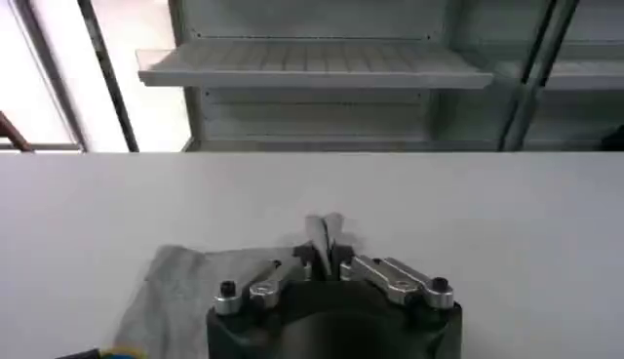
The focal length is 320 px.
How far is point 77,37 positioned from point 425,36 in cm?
140.5

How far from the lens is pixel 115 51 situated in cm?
137.2

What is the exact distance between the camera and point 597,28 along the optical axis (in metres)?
0.988

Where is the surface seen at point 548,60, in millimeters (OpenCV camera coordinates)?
(520, -278, 714)

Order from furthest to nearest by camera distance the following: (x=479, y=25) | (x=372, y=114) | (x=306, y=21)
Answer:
(x=372, y=114) > (x=306, y=21) > (x=479, y=25)

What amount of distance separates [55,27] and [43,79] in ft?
0.925

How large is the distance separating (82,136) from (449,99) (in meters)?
1.745

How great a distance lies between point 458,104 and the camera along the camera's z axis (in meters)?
0.999

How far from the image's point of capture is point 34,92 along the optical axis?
1.528 metres

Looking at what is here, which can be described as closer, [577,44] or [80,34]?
[577,44]

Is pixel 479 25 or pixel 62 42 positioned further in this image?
pixel 62 42

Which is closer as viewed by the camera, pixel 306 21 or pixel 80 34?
pixel 306 21

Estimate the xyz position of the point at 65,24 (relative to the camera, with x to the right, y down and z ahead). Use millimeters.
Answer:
(-1037, -666, 1325)

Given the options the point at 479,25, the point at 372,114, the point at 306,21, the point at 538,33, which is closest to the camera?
the point at 538,33

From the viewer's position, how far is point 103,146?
1682 millimetres

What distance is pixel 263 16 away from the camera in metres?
1.010

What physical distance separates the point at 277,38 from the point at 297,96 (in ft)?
0.862

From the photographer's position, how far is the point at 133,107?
152.9cm

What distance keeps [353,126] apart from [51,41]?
1341 mm

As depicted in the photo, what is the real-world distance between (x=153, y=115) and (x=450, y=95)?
131.8cm

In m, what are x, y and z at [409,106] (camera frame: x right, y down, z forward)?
(0.357, -0.301, 1.233)

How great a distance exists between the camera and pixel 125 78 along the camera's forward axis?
1.444 meters

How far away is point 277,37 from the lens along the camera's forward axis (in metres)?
0.998
